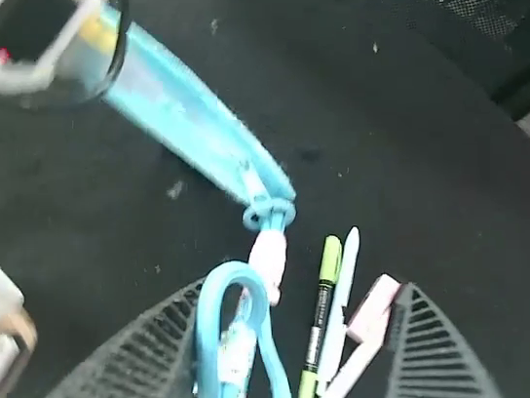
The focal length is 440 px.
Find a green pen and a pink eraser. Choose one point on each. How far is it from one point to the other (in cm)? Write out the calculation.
Green pen: at (330, 260), depth: about 37.3 cm
Pink eraser: at (378, 299), depth: about 36.9 cm
Offset across the image: about 5.0 cm
Depth offset = 37.3 - 36.9 = 0.4 cm
Straight-line distance = sqrt(offset across the image^2 + depth offset^2) = sqrt(5.0^2 + 0.4^2) = 5.0 cm
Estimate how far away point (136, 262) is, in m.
0.36
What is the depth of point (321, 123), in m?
0.43
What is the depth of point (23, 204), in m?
0.36
